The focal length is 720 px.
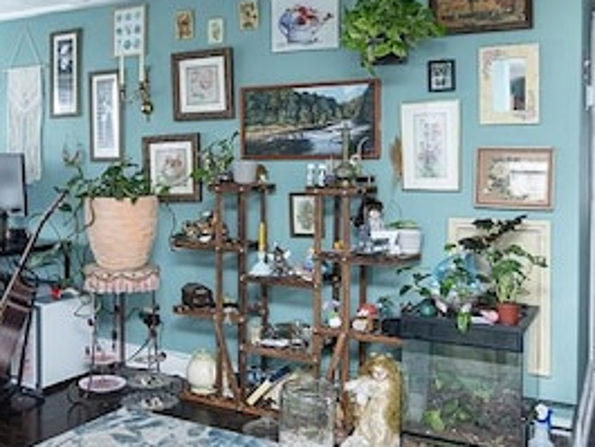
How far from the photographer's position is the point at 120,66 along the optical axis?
443 centimetres

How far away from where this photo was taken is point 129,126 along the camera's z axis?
4.51 m

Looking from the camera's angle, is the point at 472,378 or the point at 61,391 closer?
the point at 472,378

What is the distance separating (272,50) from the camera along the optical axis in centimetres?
404

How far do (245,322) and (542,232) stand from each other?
60.9 inches

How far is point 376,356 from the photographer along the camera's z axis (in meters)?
3.53

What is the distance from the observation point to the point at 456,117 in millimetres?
3656

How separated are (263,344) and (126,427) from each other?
0.80m

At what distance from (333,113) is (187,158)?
0.97 meters

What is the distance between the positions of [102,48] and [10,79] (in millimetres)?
886

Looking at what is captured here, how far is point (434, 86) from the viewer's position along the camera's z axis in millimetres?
3671

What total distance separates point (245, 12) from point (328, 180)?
118 centimetres

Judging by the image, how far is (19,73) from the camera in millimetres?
4887

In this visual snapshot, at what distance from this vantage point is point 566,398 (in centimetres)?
359

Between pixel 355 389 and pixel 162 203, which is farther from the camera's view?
pixel 162 203

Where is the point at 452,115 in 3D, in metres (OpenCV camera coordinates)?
(0.75, -0.54, 3.66)

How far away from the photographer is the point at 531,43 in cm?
350

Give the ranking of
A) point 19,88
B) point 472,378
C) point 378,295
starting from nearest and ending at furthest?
point 472,378 < point 378,295 < point 19,88

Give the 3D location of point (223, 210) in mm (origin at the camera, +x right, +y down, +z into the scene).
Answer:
(-449, -82, 4204)

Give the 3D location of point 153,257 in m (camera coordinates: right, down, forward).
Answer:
(-0.93, 0.21, 4.51)

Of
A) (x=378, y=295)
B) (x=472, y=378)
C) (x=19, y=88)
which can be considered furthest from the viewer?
(x=19, y=88)

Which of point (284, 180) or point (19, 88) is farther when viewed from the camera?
point (19, 88)

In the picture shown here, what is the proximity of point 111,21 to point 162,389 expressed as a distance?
2.32 metres
